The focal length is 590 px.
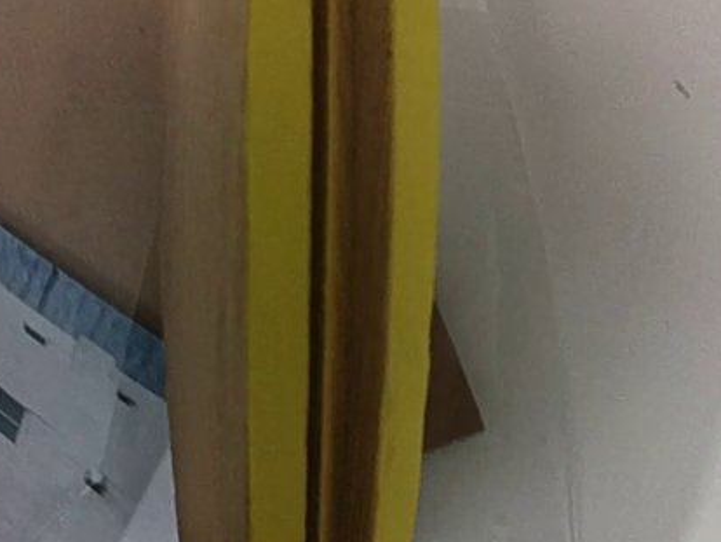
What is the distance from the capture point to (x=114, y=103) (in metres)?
0.10

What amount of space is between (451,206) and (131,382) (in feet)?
0.21

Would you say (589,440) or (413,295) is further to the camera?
(589,440)

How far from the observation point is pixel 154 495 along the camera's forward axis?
101 millimetres

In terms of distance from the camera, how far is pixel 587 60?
8.8 centimetres

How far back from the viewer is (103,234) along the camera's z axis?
0.325ft

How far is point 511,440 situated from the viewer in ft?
0.31

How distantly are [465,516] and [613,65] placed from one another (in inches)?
3.10

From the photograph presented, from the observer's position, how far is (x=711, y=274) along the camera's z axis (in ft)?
0.29

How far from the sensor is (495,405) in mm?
93

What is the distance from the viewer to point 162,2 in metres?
0.10

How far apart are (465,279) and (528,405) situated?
0.076 ft

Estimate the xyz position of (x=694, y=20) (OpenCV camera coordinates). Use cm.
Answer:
(5.8, -4.2, 8.5)

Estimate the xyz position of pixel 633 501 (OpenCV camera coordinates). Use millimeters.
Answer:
(49, 40, 92)

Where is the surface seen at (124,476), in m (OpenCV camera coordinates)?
(-0.044, 0.039, 0.101)

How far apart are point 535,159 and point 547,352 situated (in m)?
0.03

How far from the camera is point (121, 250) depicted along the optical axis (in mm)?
99

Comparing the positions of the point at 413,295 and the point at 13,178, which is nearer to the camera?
the point at 413,295

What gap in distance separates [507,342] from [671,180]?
38mm
